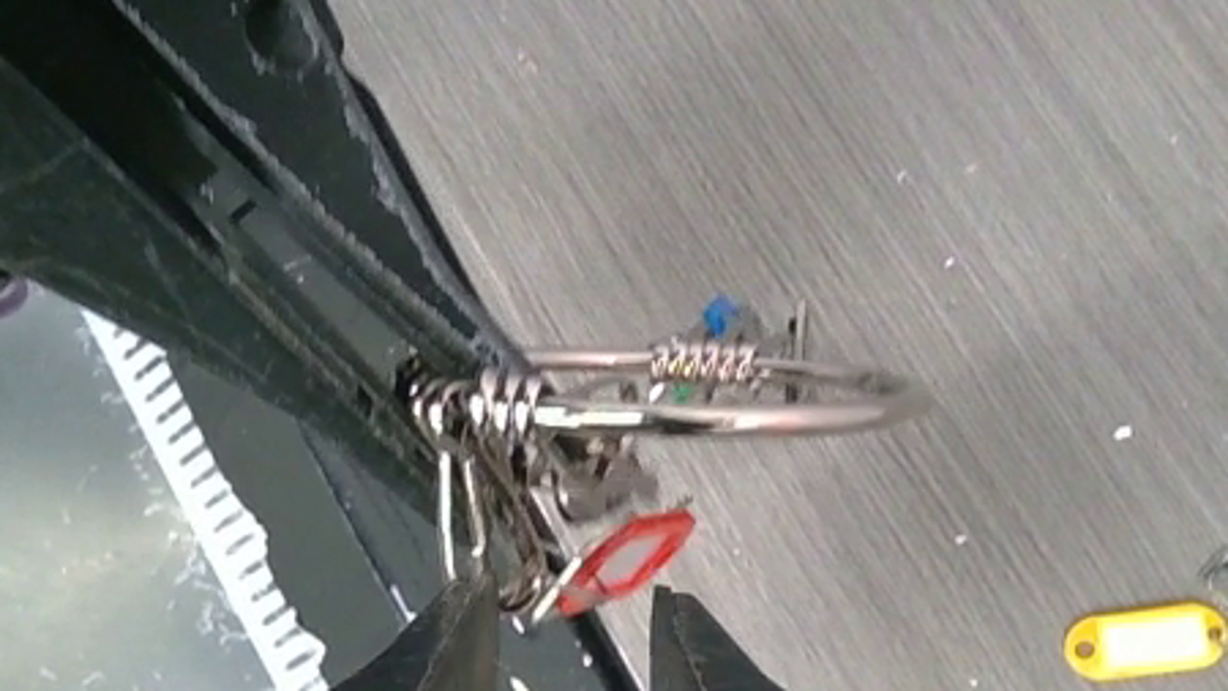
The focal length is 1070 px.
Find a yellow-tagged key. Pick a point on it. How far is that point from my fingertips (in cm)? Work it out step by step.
Where the fingertips would meet: at (567, 609), depth ≈ 14.9 cm
Yellow-tagged key: at (1169, 637), depth ≈ 34.2 cm
Forward = object depth − fingertip depth = 34.2 − 14.9 = 19.3 cm
Right of the fingertips ≈ 19.0 cm
Down from the fingertips ≈ 3.3 cm
Distance = √(forward² + right² + down²) = √(19.3² + 19.0² + 3.3²) = 27.3 cm
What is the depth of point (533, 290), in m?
0.408
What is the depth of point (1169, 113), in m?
0.343
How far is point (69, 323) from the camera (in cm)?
47.0
